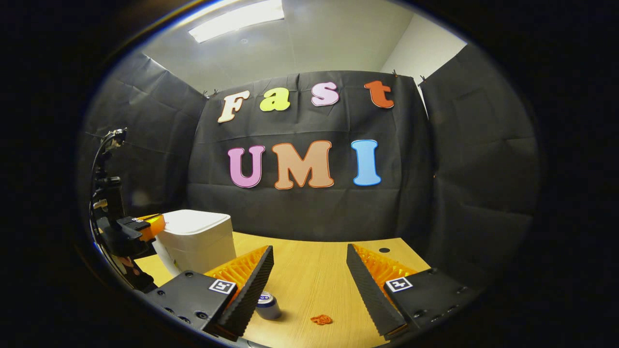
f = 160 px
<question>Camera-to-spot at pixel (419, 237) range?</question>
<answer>77.7 centimeters</answer>
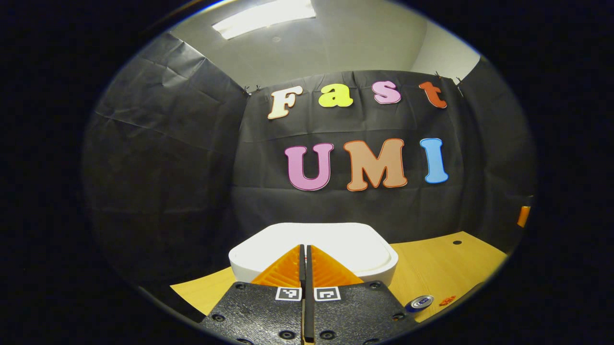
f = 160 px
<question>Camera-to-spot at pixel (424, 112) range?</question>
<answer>64.5 centimeters</answer>
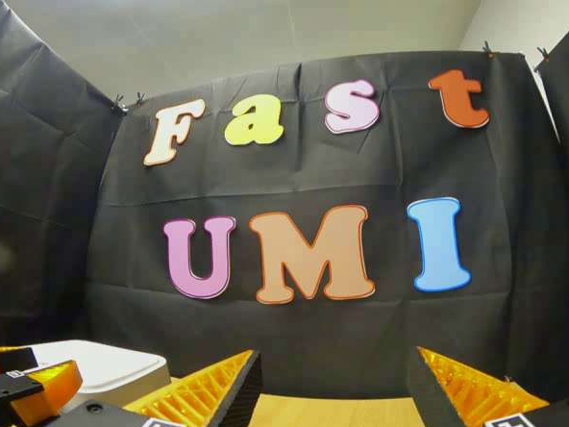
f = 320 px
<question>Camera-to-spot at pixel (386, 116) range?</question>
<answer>100.3 centimeters</answer>
